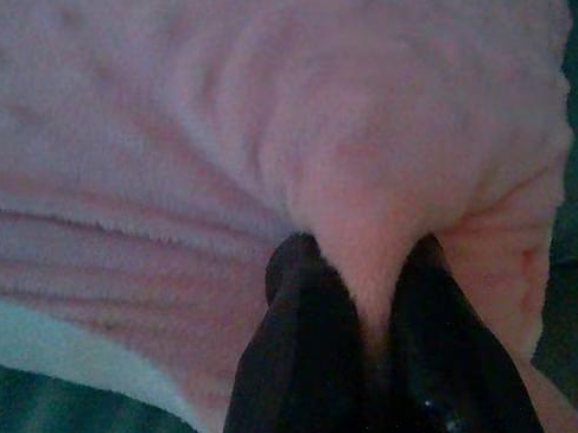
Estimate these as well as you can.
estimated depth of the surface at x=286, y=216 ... 90 mm.
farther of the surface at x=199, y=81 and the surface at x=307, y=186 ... The surface at x=199, y=81.
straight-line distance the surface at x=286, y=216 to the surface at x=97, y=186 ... 41 mm.
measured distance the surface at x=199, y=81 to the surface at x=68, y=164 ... 32 mm.
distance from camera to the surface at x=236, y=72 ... 100 mm.
